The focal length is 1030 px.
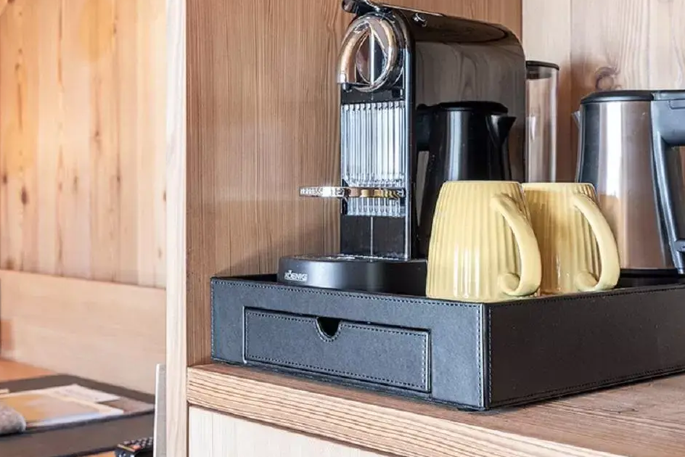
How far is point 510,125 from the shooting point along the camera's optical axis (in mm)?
1147

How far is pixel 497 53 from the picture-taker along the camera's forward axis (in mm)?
1140

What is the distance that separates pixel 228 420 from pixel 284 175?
0.92 feet

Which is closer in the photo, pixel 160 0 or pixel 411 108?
pixel 411 108

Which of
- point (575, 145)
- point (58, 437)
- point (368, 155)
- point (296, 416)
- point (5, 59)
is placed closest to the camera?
point (296, 416)

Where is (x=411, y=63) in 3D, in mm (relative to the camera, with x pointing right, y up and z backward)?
(70, 168, -1054)

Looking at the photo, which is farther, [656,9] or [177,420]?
[656,9]

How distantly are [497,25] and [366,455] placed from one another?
57 cm

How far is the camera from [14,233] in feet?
9.25

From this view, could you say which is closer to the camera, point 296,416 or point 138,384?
point 296,416

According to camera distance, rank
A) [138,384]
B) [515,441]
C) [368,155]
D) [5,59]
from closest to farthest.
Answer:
[515,441], [368,155], [138,384], [5,59]

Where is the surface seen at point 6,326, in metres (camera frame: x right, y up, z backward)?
(-0.88, -0.26, -2.68)

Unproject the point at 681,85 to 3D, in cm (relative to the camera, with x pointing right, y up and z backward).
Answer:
(40, 17, -125)

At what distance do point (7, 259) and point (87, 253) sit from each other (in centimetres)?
40

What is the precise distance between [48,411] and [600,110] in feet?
4.26

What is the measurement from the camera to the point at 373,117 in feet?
3.59

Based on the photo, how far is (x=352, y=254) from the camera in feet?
3.66

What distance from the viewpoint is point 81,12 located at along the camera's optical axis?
2.57 meters

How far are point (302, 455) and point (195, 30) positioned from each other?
434 mm

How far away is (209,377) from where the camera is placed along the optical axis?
101 centimetres

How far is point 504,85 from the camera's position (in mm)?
1143

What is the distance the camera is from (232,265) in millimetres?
1078

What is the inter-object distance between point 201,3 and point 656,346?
55 cm
